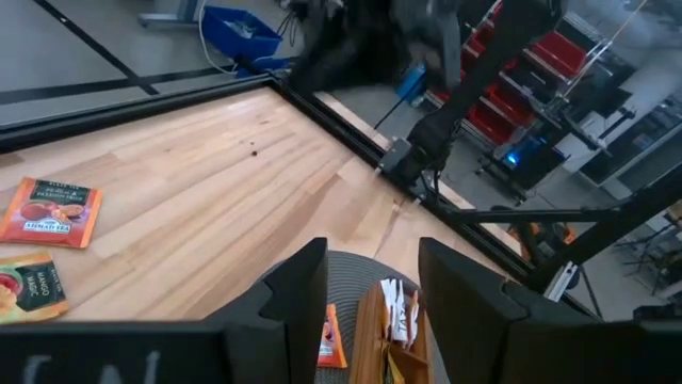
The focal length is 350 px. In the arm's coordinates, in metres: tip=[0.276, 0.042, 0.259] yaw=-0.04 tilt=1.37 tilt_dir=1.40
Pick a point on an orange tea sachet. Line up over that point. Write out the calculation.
Orange tea sachet: pixel (50, 214)
Spot straight below the gripper: below the image
Error right in the image ≈ -0.181 m
Error up in the image ≈ 0.178 m
Image right, in the arm's axes = (cos(yaw), sin(yaw)) = (cos(-0.04), sin(-0.04)) = (0.999, -0.040)
Image up, in the arm's axes = (-sin(yaw), cos(yaw)) = (0.040, 0.999)
Move = error right × image right + error up × image up = -0.181 × (0.999, -0.040) + 0.178 × (0.040, 0.999) = (-0.174, 0.185) m
Goal = tip + move = (0.276, 0.042) + (-0.174, 0.185) = (0.102, 0.227) m
Length of the move = √((-0.174)² + 0.185²) = 0.254 m
Lined up before moving (within 0.02 m)? 0.254 ≥ 0.02, so no
